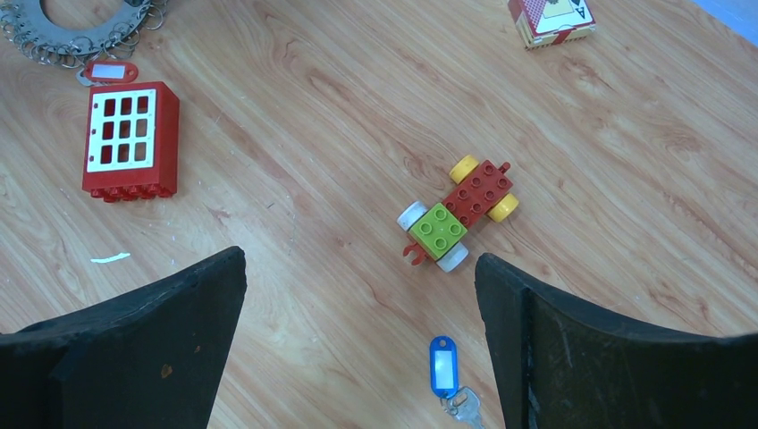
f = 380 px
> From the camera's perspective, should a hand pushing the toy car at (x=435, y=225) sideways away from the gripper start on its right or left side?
Left
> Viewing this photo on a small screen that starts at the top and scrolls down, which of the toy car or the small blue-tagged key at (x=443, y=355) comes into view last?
The small blue-tagged key
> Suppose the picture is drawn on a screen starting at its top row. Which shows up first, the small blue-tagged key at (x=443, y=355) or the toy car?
The toy car
